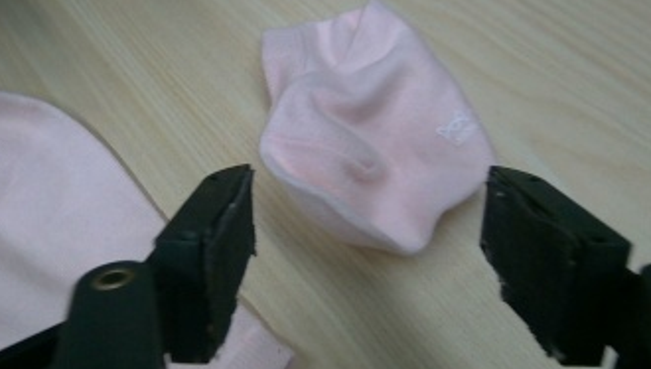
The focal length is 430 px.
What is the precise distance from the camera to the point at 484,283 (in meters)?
0.15

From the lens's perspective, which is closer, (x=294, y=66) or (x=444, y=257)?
(x=444, y=257)

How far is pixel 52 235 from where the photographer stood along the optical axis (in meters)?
0.16

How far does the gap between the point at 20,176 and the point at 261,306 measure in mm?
109

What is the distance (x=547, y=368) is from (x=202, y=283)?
123mm

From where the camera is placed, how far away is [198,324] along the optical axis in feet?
0.23

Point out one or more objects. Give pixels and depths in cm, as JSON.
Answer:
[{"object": "crumpled sock", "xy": [371, 148], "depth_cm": 15.3}, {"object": "flat sock", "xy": [20, 220], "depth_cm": 16.4}]

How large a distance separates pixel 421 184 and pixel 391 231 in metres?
0.02

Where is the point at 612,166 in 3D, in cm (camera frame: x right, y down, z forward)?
(11.1, -0.7, 16.3)

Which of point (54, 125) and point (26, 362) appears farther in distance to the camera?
point (54, 125)

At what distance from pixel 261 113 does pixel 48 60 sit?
0.347 feet

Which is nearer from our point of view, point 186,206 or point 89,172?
point 186,206

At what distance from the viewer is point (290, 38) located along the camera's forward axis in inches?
7.45

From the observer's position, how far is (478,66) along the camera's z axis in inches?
7.23

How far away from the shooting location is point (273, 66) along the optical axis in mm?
180

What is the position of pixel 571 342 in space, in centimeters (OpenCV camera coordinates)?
(4.1, 2.6, 7.1)

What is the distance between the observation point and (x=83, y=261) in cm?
15.6

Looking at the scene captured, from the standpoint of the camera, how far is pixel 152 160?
0.17 m
